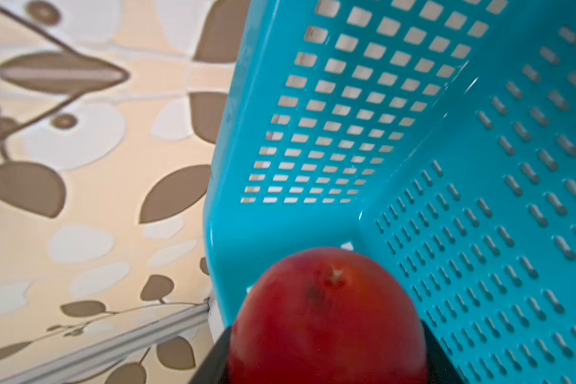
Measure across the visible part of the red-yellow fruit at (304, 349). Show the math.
Physical size ≈ 4.6 cm
Endpoints: (229, 349), (426, 349)
Size in pixels = 426 - 229 = 197 px
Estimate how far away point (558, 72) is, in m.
0.13
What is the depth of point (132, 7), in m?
0.23
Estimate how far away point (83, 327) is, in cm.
53.5
